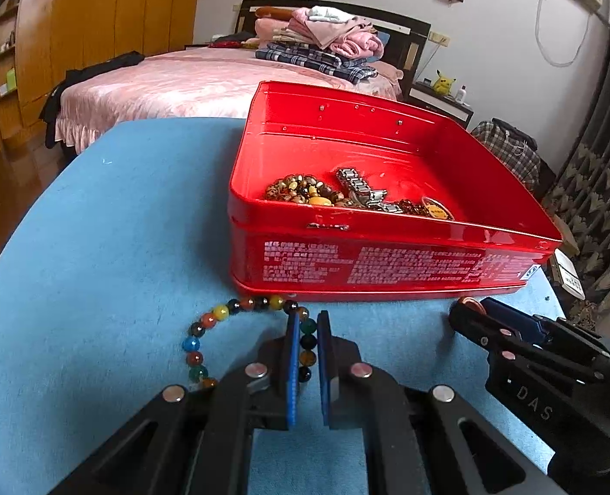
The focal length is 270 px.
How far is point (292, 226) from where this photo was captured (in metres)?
0.10

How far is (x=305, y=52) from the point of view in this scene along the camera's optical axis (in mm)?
1051

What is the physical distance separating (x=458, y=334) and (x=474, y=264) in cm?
4.7

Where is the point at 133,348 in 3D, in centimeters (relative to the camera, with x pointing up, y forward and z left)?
(-5.1, 10.9, 8.9)

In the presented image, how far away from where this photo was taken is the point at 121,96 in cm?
56.2

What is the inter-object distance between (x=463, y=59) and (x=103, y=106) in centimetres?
235.0

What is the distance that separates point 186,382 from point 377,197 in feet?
0.60

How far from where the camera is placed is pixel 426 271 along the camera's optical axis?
0.448 ft

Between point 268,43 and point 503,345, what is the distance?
1.57m

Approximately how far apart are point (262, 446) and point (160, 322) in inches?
3.23

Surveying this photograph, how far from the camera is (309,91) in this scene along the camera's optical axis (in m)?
0.26

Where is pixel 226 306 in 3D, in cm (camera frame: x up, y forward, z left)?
(-3.1, 13.5, 4.2)

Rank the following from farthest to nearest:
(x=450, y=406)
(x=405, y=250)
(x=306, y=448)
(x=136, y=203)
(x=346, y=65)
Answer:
(x=346, y=65) > (x=136, y=203) > (x=405, y=250) > (x=306, y=448) > (x=450, y=406)

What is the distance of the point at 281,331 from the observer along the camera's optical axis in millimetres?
133

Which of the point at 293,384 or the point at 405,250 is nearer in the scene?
the point at 293,384

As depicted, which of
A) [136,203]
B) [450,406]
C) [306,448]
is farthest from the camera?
[136,203]

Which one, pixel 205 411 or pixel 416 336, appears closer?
pixel 205 411

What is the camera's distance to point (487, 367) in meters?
0.13

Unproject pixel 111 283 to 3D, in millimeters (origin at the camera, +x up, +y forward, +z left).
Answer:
(-21, 132, 119)

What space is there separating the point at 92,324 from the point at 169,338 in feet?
0.17

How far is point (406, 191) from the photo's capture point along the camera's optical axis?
253 mm

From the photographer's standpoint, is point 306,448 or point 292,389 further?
point 306,448

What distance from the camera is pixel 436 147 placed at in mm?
305
